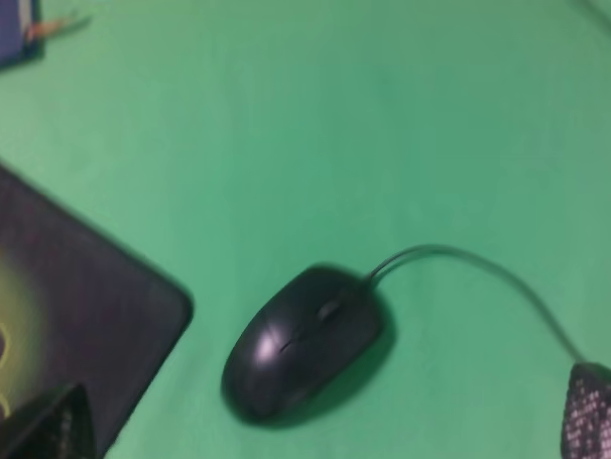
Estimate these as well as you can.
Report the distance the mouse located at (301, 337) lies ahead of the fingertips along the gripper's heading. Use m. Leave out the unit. 0.202
